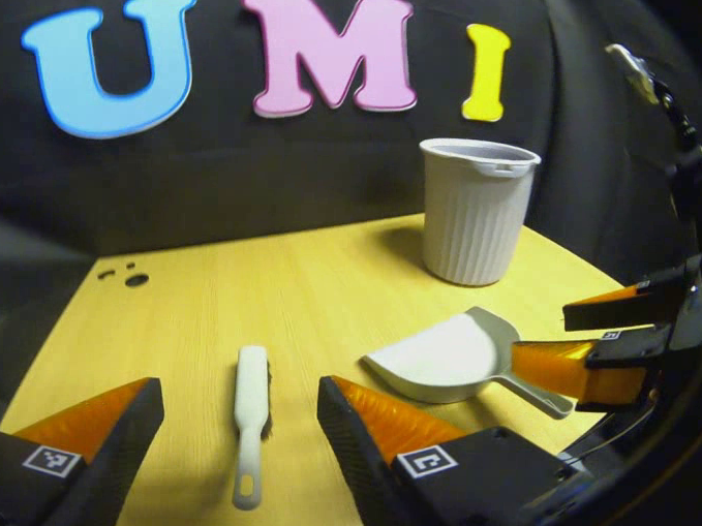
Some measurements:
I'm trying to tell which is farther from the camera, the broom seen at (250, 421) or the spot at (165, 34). spot at (165, 34)
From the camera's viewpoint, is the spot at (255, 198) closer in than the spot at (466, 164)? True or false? False.
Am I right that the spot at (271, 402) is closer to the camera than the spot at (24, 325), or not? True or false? True.
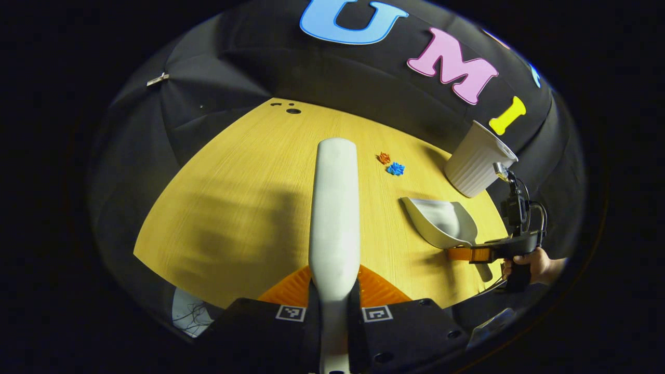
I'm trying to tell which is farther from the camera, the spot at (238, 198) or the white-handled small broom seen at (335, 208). spot at (238, 198)
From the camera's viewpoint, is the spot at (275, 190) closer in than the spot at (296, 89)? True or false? True.
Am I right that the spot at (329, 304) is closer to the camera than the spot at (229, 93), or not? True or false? True.
